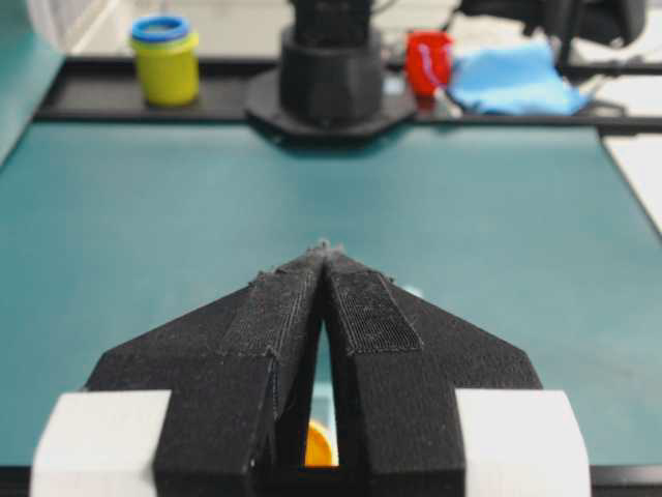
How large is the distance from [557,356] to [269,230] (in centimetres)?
28.3

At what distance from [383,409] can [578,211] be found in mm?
676

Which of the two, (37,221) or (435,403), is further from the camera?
(37,221)

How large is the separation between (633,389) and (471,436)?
48.0cm

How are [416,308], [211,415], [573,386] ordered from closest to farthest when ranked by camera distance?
[211,415], [416,308], [573,386]

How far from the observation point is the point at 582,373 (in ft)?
1.611

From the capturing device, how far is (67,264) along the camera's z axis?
1.912 ft

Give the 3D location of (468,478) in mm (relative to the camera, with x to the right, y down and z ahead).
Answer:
(13, 20, 55)

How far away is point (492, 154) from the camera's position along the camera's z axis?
0.779 meters

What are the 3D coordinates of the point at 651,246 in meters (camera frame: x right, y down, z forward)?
(0.321, 0.003, 0.633)

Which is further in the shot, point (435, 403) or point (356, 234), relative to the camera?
point (356, 234)

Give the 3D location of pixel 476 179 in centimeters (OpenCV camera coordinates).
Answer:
(17.4, -7.2, 73.1)

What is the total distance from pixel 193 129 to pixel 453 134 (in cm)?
32.3

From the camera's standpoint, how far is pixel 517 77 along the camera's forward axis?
891 mm

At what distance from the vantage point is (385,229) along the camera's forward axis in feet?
2.112

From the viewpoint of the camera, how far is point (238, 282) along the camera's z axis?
564 millimetres

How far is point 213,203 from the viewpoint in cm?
67.5

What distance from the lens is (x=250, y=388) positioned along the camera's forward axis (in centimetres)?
6.5

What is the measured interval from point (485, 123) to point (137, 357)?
80.8cm

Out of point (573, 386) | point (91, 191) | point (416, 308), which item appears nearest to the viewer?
point (416, 308)

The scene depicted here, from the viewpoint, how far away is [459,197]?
699mm

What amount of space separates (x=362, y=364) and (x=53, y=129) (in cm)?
82.2

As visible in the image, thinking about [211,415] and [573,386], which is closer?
[211,415]
